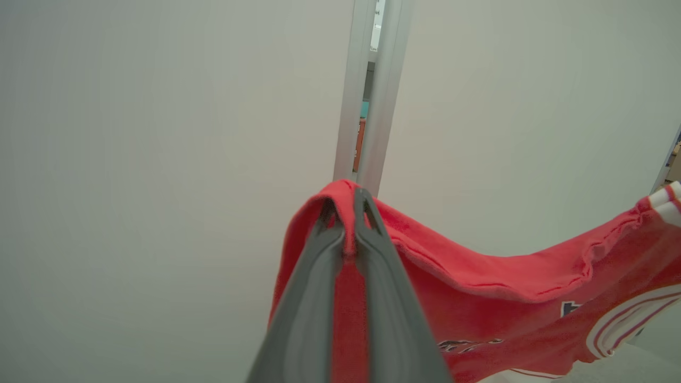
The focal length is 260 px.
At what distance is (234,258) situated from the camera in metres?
0.378

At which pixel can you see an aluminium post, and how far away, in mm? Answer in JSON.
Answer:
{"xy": [387, 92], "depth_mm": 391}

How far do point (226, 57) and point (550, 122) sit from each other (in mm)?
579

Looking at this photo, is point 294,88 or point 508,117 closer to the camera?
point 294,88

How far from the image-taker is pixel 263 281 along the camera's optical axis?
40.4 centimetres

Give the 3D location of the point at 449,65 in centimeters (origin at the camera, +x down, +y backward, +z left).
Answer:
(-18.3, -40.0, -17.1)

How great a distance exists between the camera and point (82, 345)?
346 mm

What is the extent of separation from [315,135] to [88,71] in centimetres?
26.1

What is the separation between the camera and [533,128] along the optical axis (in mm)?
487

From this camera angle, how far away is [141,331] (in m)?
0.367

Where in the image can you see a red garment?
[505,298]

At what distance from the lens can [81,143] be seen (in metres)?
0.281

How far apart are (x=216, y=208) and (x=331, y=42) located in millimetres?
268

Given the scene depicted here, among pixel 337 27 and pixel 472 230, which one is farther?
pixel 472 230

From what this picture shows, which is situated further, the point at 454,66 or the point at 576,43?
the point at 576,43

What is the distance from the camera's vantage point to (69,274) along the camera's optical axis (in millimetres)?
315

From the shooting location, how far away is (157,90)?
0.291m

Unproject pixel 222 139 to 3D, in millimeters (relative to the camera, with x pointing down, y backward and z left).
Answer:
(-55, -327, 147)

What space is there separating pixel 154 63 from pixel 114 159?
12.2cm
